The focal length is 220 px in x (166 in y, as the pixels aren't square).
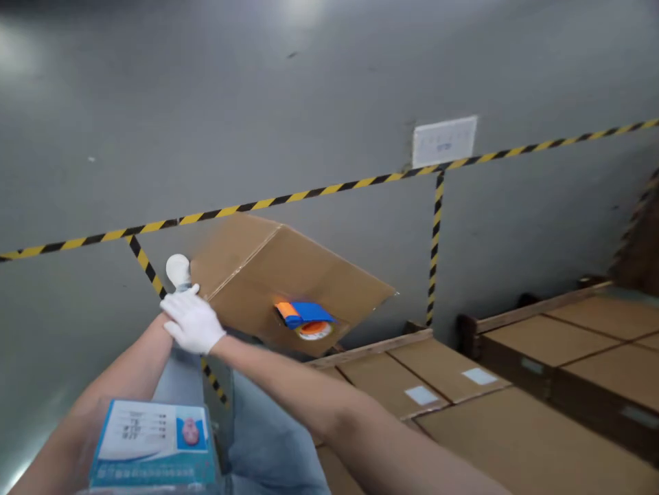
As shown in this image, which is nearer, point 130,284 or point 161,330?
point 161,330

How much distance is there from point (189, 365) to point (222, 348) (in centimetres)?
17.2

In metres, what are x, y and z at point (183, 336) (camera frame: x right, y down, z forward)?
(-0.275, 0.244, 0.365)

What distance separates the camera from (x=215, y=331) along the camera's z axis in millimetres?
417

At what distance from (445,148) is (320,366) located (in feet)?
5.116

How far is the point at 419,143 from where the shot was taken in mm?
1208

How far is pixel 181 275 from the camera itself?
28.84 inches

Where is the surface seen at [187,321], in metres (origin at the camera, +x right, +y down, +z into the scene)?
(-0.276, 0.210, 0.381)

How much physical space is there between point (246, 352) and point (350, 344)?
5.208 feet

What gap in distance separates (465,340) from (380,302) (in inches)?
77.68

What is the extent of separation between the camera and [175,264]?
71.7cm

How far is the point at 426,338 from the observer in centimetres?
177.8

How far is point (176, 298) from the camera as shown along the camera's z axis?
408 mm

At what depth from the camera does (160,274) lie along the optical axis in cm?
71.8

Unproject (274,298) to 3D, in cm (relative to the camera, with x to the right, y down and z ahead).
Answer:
(-12.6, 16.7, 53.2)

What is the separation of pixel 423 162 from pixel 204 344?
1.320m

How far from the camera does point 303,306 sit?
1.857 ft

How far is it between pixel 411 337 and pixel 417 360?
0.162 m

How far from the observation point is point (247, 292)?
490mm
